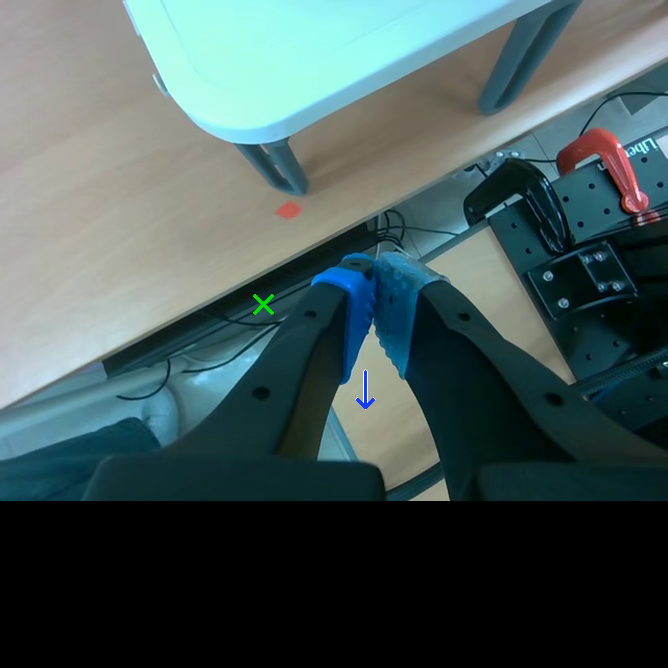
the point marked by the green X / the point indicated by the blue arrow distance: 27.3 centimeters
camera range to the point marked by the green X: 64.6 centimeters
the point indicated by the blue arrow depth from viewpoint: 43.2 centimeters
